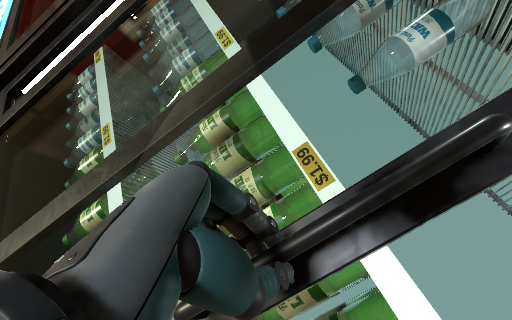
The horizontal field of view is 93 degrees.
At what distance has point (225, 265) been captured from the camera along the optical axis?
0.096 metres

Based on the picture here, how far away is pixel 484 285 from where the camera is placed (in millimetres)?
626

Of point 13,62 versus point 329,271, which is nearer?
point 329,271

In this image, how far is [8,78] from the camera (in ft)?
2.778

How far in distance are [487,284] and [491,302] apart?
40 millimetres

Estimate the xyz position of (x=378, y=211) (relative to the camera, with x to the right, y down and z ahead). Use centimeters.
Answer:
(9.4, 4.0, 18.9)

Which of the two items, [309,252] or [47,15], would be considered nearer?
[309,252]

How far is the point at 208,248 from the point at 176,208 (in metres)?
0.021

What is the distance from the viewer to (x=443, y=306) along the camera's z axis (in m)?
0.645

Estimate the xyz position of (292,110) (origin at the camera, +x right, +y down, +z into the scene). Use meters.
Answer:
(0.161, -0.218, 1.080)

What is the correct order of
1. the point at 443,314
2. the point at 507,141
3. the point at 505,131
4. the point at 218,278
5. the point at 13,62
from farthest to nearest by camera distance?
1. the point at 13,62
2. the point at 443,314
3. the point at 507,141
4. the point at 505,131
5. the point at 218,278

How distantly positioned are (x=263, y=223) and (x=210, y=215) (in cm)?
3.8

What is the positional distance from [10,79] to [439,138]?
122.3cm

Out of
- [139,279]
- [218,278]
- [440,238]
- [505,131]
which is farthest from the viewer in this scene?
[440,238]

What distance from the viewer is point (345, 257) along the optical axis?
18.7 cm

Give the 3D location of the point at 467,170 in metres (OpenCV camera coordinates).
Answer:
(0.150, 0.007, 0.174)

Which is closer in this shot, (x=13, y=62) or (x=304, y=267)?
(x=304, y=267)

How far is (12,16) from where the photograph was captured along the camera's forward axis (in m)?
1.113

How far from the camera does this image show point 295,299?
0.310 m

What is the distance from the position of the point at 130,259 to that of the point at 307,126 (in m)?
0.992

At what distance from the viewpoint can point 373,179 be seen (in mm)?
199

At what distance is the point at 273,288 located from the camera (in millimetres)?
135
